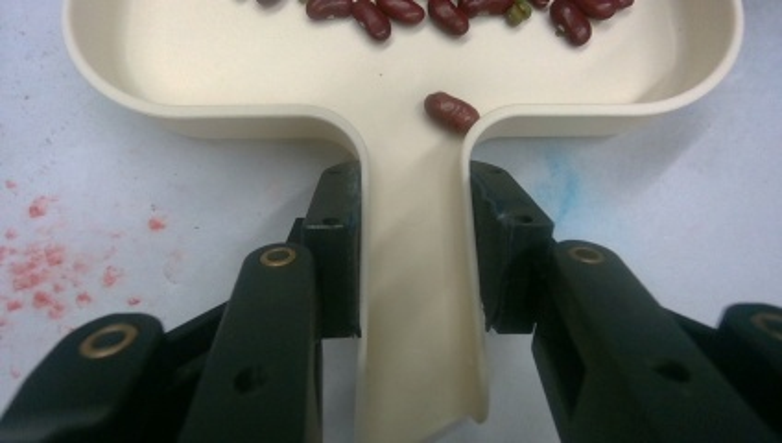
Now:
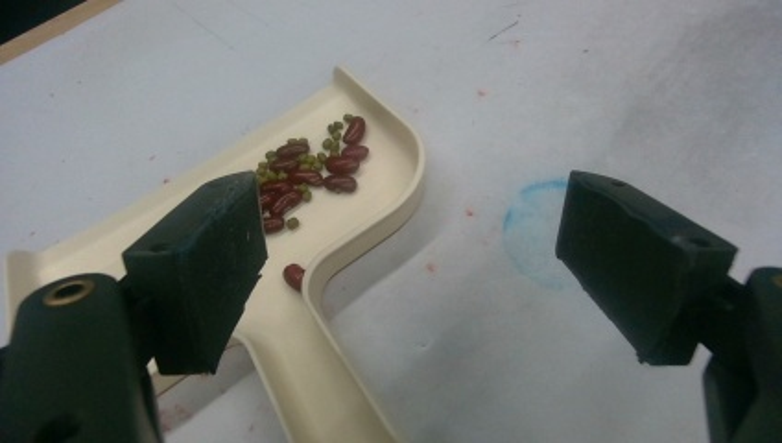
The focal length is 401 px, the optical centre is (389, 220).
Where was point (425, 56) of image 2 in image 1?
out of view
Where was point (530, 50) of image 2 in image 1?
out of view
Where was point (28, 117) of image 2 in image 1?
out of view
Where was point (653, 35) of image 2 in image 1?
out of view
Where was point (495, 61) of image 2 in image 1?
out of view
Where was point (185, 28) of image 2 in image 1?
out of view
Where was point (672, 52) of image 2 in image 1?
out of view
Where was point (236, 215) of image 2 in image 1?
on the gripper
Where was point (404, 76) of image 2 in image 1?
out of view
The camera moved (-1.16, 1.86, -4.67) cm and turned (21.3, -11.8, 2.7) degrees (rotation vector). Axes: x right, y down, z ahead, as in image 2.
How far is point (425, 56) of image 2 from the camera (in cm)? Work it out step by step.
In image 1: out of view, so can't triangulate
Estimated depth ≈ 22.4 cm
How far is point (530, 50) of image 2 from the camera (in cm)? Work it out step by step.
In image 1: out of view, so can't triangulate
Estimated depth ≈ 21.2 cm
